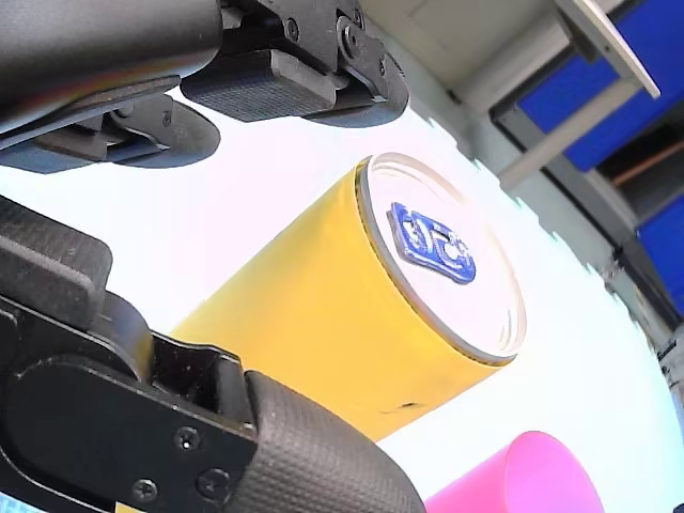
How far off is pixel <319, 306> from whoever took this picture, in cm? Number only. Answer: 14.2
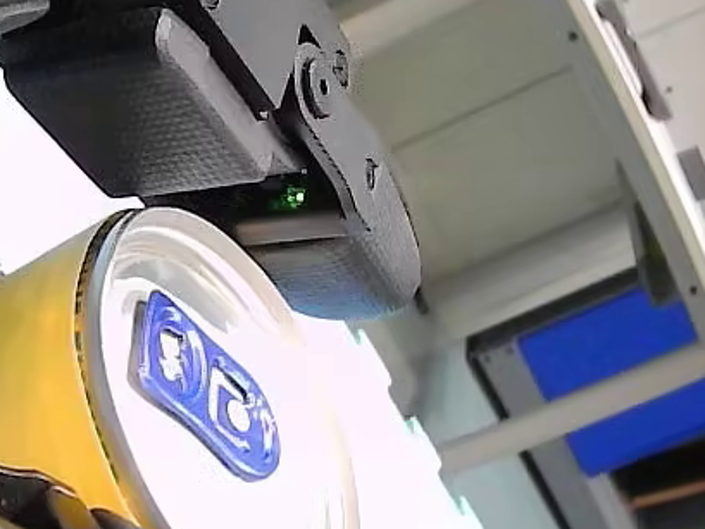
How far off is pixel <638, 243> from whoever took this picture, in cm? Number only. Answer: 194.9
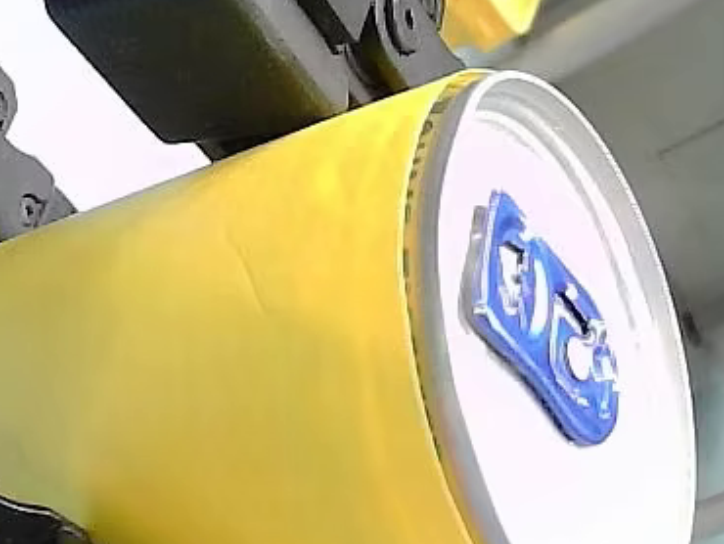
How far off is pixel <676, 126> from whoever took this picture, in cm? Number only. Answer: 238.5
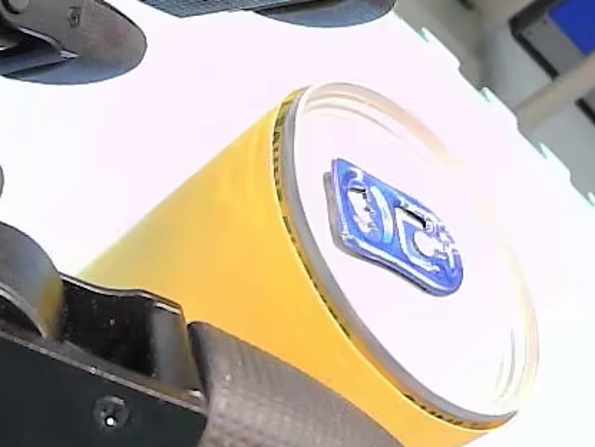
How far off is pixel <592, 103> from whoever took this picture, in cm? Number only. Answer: 276.6
